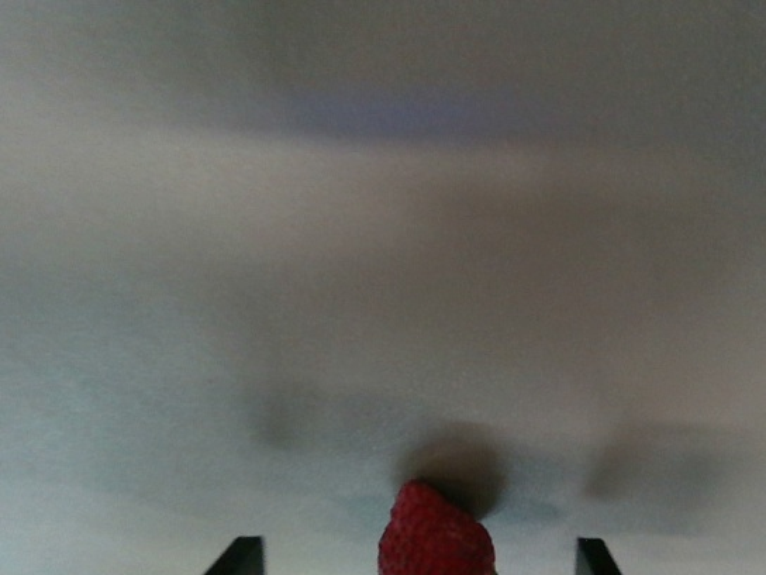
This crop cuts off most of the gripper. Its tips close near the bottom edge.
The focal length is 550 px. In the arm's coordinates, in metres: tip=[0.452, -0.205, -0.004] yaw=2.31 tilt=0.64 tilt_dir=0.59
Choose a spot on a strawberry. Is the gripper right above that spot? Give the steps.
Strawberry: at (437, 553)
Spot straight below the gripper: (420, 550)
Offset right in the image: about 0.008 m
Offset up in the image: about 0.028 m
Image right, in the arm's axes = (cos(yaw), sin(yaw)) = (cos(2.31), sin(2.31)) = (-0.674, 0.739)
Image up, in the arm's axes = (-sin(yaw), cos(yaw)) = (-0.739, -0.674)
Move = offset right * image right + offset up * image up = 0.008 * (-0.674, 0.739) + 0.028 * (-0.739, -0.674) = (-0.026, -0.013) m
Goal = tip + move = (0.452, -0.205) + (-0.026, -0.013) = (0.426, -0.218) m
Distance to move = sqrt((-0.026)^2 + (-0.013)^2) = 0.029 m
Lined up (within 0.02 m)? 0.029 >= 0.02, so no
